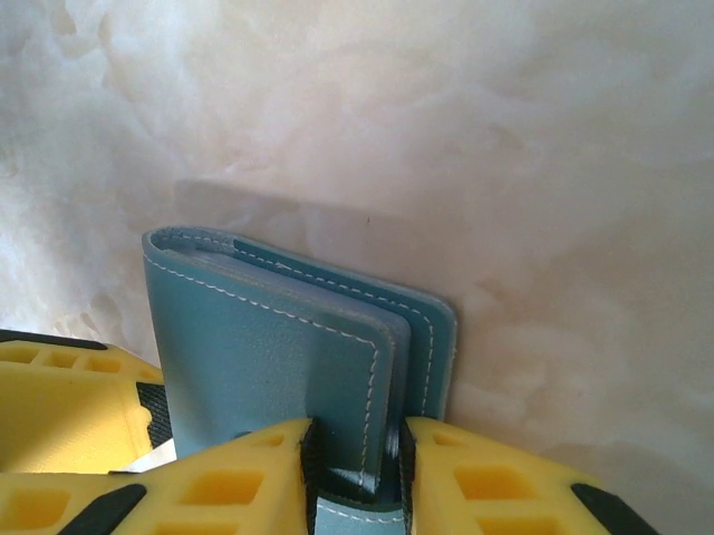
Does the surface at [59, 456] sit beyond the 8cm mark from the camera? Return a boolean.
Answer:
true
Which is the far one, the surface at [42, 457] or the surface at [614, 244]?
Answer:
The surface at [42, 457], by depth.
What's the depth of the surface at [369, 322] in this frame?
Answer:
About 7.7cm.
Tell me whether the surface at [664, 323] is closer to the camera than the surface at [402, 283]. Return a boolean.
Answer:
true
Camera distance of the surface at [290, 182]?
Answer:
The surface at [290, 182] sits about 9.6cm away.
